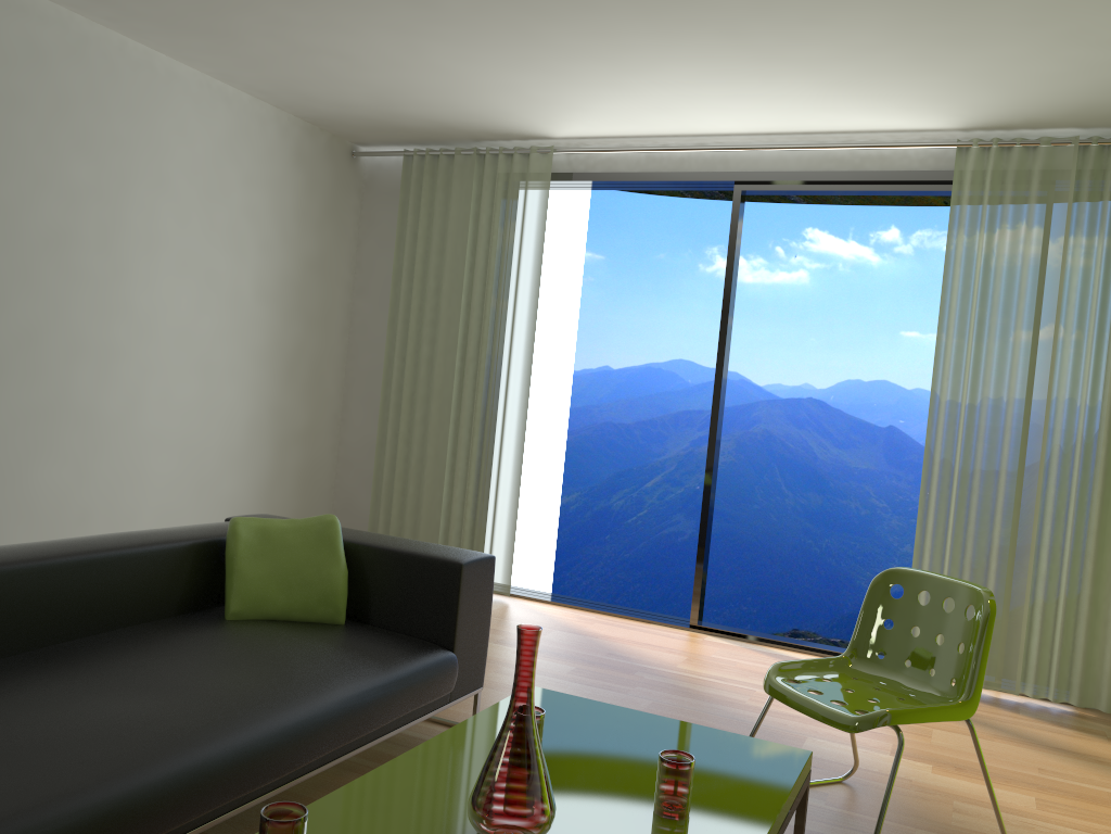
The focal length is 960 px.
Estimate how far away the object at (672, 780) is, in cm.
200.0
